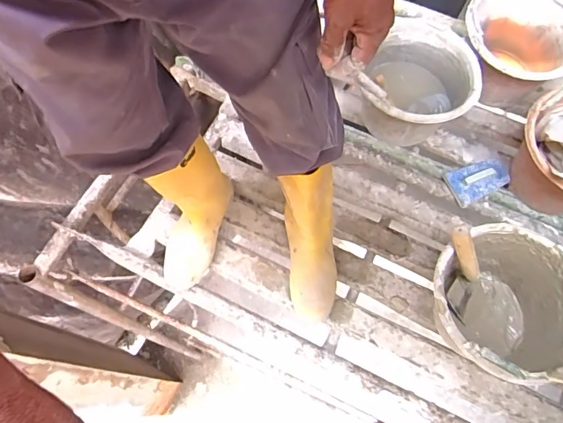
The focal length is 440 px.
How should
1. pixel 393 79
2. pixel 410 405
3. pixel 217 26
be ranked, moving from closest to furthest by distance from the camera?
pixel 217 26 < pixel 410 405 < pixel 393 79

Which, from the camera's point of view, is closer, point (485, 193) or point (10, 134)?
point (485, 193)

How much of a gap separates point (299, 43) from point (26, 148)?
1.02 metres

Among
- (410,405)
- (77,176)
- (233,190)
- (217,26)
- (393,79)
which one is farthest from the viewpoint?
(77,176)

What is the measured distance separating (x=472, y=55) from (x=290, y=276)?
0.64 meters

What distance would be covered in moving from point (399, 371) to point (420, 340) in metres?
0.08

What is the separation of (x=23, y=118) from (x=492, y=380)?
4.282 feet

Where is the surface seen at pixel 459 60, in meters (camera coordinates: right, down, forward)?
(0.414, -0.351, 1.020)

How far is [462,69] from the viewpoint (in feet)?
3.33

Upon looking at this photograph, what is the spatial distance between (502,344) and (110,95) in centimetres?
88.0

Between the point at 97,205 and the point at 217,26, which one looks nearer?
the point at 217,26

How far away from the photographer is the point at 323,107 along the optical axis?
61.2 cm

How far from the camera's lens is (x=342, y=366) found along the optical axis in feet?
3.03

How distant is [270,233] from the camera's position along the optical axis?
103.4cm

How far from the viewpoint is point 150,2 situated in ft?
1.53

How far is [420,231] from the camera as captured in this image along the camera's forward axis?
3.402ft

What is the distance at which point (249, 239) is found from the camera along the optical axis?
1.04 meters

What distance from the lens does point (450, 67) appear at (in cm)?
105.2

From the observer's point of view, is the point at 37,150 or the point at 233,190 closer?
the point at 233,190

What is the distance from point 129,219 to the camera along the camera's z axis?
75.93 inches

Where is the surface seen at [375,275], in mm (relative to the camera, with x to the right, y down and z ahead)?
(212, 144, 993)

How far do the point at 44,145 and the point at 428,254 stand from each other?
1093mm

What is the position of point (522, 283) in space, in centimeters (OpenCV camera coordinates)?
(50.0, 14.8, 90.4)
